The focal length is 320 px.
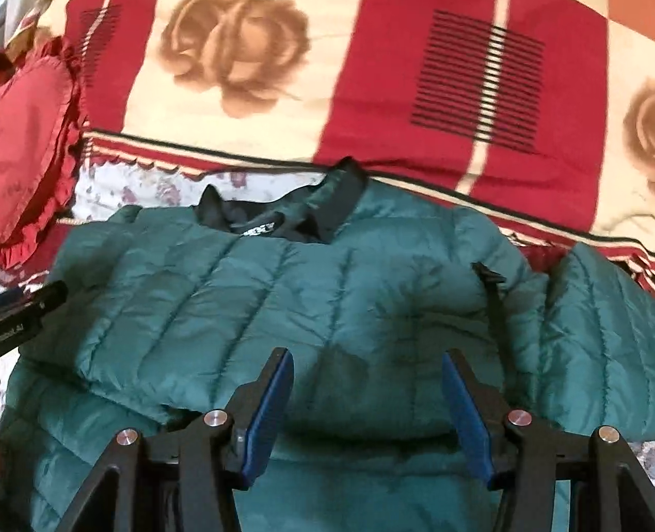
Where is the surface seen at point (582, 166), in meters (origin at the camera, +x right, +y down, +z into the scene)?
(0.246, -0.101, 0.225)

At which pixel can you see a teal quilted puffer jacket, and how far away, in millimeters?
(276, 280), 213 millimeters

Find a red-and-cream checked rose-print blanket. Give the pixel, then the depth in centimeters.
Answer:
(410, 37), 23.8 centimeters

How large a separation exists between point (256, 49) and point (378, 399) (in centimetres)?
33.0

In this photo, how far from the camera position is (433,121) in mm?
254

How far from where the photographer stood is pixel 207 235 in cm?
25.0

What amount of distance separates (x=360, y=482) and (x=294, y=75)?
0.325m

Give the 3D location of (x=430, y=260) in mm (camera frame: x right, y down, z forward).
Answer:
(75, -4, 224)

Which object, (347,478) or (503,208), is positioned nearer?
(347,478)

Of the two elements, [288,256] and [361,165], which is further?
[361,165]

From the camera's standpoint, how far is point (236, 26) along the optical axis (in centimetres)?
26.4

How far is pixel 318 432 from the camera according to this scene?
0.144 meters

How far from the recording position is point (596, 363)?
12.9 centimetres

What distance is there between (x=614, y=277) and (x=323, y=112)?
292mm

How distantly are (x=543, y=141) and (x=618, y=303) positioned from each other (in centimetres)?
16.7

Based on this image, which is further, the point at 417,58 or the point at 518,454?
the point at 417,58

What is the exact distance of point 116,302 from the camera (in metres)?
0.196

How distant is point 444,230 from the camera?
248 mm

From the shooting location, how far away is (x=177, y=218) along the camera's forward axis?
307mm
